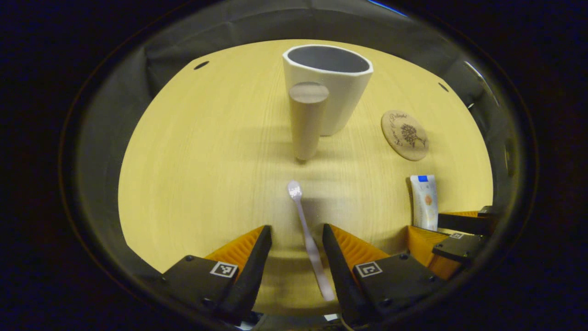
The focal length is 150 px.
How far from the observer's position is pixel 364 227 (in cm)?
15.0

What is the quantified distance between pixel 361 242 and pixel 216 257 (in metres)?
0.117

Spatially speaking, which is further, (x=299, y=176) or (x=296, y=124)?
(x=299, y=176)

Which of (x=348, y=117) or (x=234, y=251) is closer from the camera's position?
(x=234, y=251)

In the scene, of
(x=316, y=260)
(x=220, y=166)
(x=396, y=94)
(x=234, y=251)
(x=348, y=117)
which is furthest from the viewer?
(x=396, y=94)

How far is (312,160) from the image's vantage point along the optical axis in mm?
179

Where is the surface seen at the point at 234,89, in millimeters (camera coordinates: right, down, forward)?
(-115, -171, 229)

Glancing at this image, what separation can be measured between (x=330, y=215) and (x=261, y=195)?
0.286 feet

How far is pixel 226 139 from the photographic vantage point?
194 millimetres

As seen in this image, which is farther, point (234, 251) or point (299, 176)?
point (299, 176)

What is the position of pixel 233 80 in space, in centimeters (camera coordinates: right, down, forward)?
(-13.0, -21.0, 24.1)

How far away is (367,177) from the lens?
16.8cm

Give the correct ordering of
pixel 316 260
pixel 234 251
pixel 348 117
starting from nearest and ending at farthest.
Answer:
pixel 234 251 → pixel 316 260 → pixel 348 117

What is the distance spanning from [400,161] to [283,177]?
0.554 feet

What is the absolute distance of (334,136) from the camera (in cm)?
18.9

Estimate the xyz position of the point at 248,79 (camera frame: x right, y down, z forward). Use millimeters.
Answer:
(-93, -202, 236)

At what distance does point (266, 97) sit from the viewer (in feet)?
0.703

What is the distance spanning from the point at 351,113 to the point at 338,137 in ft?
0.145

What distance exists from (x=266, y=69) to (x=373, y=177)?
1.022 ft

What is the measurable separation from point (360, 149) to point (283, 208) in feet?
0.433

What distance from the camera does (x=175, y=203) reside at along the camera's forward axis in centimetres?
16.7

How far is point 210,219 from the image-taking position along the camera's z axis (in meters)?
0.160

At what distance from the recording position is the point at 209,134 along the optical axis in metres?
0.200
